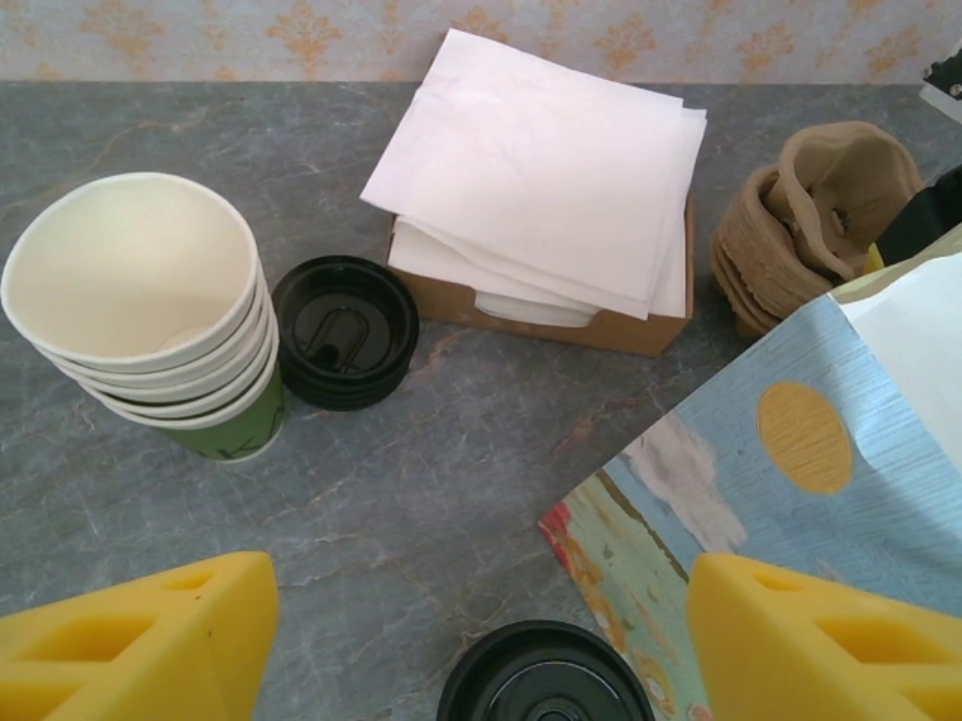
**Question:** Express the black lid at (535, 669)'s location in a fingertip-centered frame whose axes match the camera (x right, y down, z forward). Units: metres.
**Answer:** (0.023, 0.084, 0.133)

